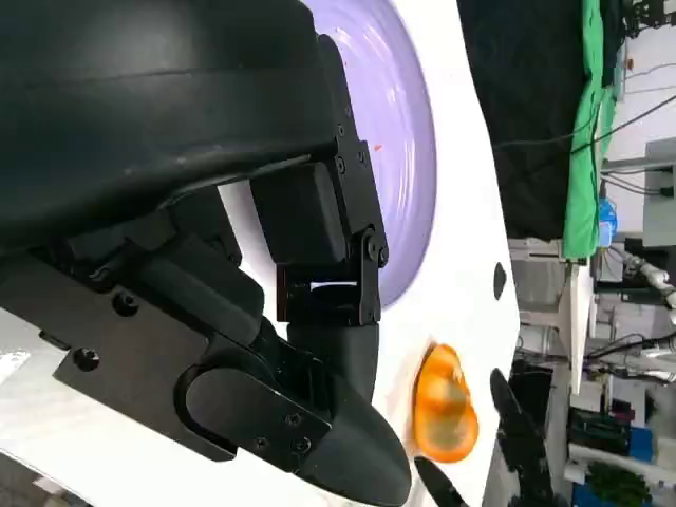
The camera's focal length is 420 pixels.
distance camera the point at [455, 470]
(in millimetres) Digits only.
499
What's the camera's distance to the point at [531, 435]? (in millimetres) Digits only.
327
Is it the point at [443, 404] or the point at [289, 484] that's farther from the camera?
point at [443, 404]
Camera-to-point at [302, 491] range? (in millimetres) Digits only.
253
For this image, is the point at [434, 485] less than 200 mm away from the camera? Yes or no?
no
